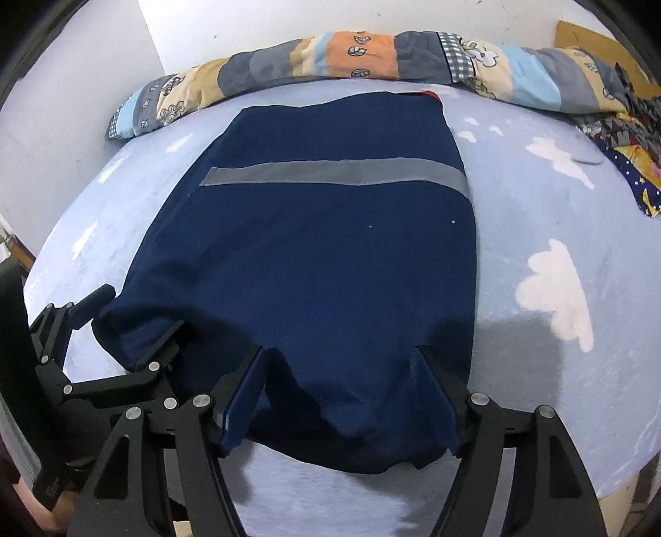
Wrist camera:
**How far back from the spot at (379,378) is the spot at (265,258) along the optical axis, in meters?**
0.041 metres.

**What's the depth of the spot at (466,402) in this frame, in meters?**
0.069 metres.

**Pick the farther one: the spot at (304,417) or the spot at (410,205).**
The spot at (410,205).

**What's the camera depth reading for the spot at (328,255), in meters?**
0.137 metres.

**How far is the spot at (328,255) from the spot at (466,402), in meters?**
0.099 metres.

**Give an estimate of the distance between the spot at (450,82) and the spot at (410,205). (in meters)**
0.521 metres.

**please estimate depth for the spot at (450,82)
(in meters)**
0.393 metres.

